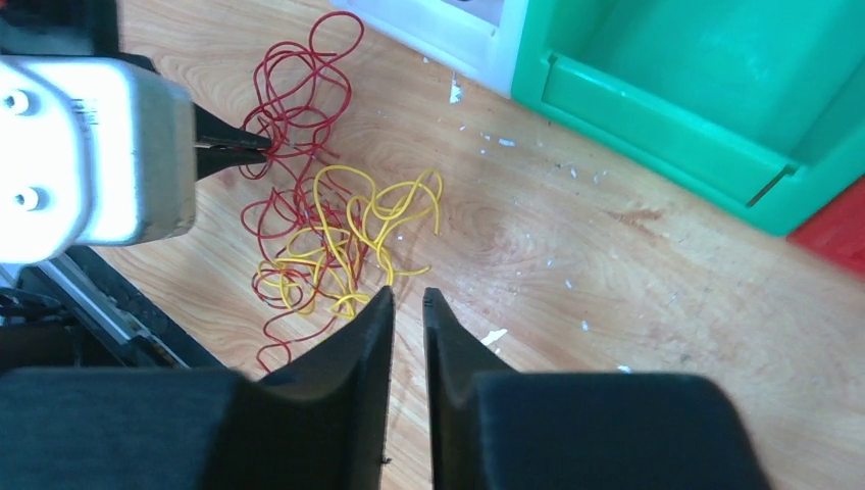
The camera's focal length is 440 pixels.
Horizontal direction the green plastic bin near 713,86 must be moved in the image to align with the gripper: left.
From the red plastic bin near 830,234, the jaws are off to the left as seen in the photo.
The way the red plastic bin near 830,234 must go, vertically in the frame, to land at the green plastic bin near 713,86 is up.
